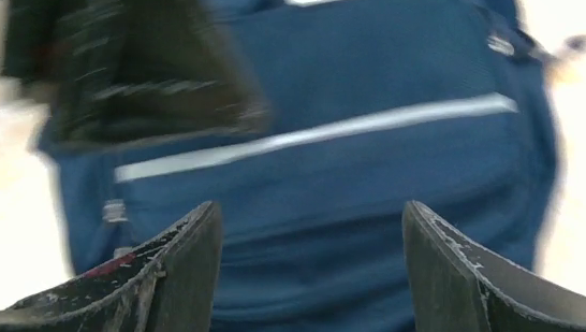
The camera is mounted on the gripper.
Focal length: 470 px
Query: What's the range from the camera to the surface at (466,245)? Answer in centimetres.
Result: Approx. 10.4 centimetres.
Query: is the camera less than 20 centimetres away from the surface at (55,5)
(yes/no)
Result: Yes.
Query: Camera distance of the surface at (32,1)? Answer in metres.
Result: Approx. 0.136 metres.
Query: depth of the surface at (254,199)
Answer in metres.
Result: Approx. 0.250 metres.
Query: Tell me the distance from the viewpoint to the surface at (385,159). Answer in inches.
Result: Approx. 10.0 inches.
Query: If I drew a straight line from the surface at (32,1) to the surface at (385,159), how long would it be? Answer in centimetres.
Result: Approx. 17.8 centimetres.
